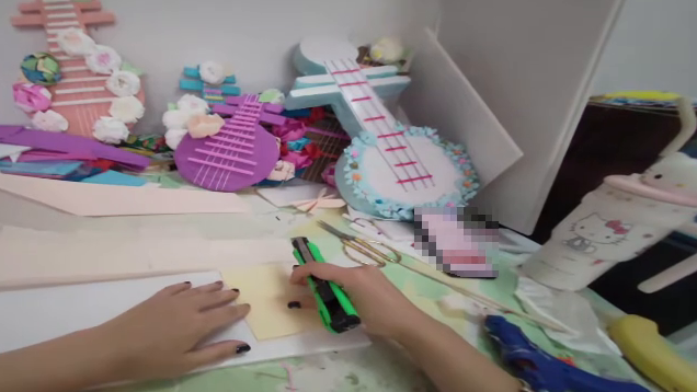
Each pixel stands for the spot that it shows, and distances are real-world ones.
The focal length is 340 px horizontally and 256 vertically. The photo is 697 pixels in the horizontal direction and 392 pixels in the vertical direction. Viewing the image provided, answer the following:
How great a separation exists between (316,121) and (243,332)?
0.64 meters

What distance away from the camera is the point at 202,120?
619 mm

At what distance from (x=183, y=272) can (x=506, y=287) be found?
432 mm

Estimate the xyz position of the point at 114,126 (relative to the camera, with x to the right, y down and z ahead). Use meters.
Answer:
(-0.456, -0.193, 0.611)

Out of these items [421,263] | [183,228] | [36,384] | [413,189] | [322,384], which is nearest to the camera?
[36,384]

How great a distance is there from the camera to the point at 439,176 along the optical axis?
712 mm

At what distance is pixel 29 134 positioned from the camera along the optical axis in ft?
1.80

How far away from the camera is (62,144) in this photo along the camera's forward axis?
1.824 ft

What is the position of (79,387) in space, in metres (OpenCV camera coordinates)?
(-0.171, 0.167, 0.167)

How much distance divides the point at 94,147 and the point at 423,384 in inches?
28.46

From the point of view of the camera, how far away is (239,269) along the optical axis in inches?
15.09

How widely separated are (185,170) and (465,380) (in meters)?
0.57

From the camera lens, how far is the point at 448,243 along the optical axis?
0.59m

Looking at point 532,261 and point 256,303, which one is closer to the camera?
point 256,303

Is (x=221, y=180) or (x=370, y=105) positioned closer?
(x=221, y=180)

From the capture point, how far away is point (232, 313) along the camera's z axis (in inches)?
11.09

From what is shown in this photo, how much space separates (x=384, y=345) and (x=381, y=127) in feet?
1.70

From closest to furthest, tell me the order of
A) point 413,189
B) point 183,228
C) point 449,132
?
point 183,228, point 413,189, point 449,132

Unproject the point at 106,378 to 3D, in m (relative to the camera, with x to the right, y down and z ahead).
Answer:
(-0.160, 0.166, 0.181)

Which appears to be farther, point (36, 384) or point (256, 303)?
point (256, 303)

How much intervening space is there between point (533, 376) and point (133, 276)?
0.40m

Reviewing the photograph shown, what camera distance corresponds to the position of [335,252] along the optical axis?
50.6 cm

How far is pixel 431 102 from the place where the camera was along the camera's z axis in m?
0.82
